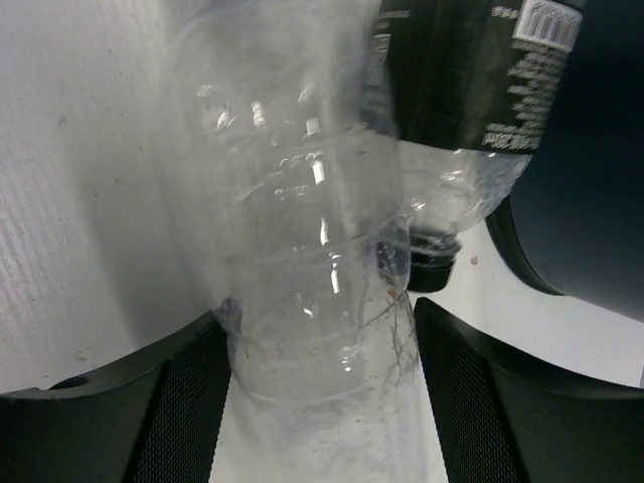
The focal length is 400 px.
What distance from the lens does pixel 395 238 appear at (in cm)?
13.7

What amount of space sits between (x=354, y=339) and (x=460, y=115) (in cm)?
8.2

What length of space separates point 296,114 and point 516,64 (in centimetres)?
6.8

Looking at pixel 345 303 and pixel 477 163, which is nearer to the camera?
pixel 477 163

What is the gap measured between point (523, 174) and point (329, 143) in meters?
0.096

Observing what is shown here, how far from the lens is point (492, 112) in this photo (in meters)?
0.110

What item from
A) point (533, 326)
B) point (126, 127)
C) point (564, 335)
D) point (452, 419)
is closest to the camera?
point (452, 419)

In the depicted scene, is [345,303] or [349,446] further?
[349,446]

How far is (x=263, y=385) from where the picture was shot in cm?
14.1

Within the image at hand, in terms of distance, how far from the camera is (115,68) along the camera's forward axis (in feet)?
0.368

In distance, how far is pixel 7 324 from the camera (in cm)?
11.9

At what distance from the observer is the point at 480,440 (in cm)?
8.0

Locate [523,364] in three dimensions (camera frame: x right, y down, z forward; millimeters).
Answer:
(40, 24, 80)

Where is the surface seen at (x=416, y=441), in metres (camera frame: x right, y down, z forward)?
(0.048, 0.109, 0.221)

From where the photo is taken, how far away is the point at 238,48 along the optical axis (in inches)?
4.84

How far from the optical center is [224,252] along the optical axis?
13.4cm

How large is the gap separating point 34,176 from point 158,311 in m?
0.056
